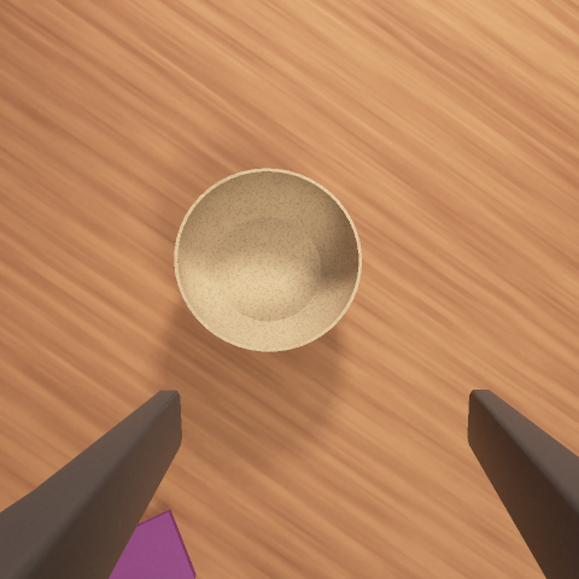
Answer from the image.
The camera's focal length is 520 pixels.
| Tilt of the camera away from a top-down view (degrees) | 9° |
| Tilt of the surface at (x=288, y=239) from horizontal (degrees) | 0° |
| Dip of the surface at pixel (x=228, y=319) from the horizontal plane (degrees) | 45° |
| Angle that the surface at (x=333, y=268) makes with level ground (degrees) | 45° |
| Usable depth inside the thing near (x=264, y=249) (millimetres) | 27 millimetres |
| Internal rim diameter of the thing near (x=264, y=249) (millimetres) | 84 millimetres |
